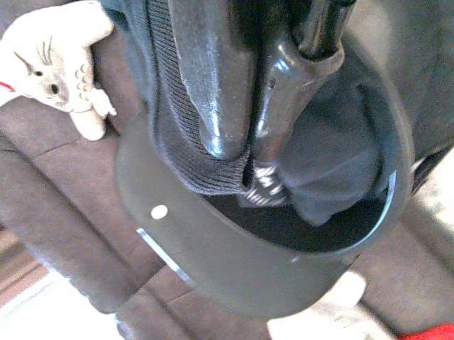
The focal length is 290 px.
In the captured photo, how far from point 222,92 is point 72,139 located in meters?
0.79

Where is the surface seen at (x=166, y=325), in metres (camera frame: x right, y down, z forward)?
(-0.178, 0.479, 0.859)

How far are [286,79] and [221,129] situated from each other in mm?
20

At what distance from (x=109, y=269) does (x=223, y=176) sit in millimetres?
883

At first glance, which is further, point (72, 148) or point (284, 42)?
point (72, 148)

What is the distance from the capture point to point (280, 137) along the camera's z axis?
0.07m

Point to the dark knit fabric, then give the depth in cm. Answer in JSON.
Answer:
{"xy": [177, 105], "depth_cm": 9.9}

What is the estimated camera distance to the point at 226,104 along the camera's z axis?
0.06 metres

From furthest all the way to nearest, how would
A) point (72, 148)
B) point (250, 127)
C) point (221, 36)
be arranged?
point (72, 148), point (250, 127), point (221, 36)

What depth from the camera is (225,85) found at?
60mm

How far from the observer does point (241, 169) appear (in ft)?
0.30

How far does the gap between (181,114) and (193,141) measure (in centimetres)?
1.0

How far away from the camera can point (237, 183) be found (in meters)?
0.09

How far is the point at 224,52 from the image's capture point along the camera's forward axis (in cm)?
5.5

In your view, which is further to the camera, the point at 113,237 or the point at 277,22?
the point at 113,237

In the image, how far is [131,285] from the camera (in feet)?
2.87

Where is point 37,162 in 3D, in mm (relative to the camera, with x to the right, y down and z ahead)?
(-496, -9, 756)

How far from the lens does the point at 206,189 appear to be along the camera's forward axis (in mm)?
99
